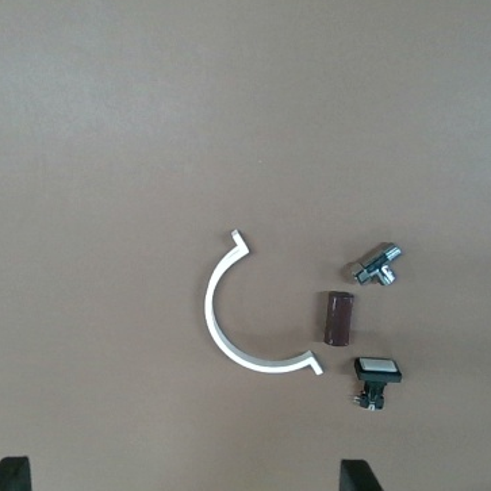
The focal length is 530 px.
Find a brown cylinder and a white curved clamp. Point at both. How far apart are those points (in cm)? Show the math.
Brown cylinder: at (338, 325), depth ≈ 61.4 cm
White curved clamp: at (302, 360), depth ≈ 63.0 cm
Difference in the image plane ≈ 5.9 cm
Depth difference = 63.0 − 61.4 = 1.6 cm
Total distance = √(difference in the image plane² + depth difference²) = √(5.9² + 1.6²) = 6.1 cm
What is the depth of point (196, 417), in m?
0.678
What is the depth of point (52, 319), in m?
0.657
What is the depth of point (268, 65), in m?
0.572
